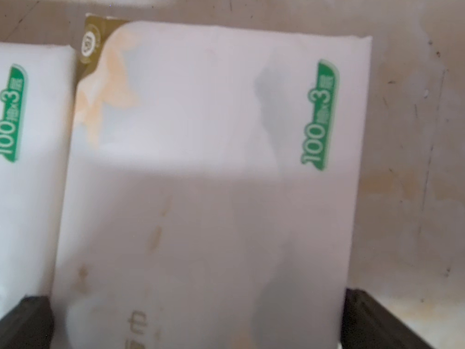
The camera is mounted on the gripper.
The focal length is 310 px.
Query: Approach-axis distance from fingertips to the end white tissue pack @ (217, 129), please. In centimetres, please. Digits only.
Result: 1.9
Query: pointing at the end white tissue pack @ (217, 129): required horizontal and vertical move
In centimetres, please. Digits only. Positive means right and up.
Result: (+0.7, +5.1)
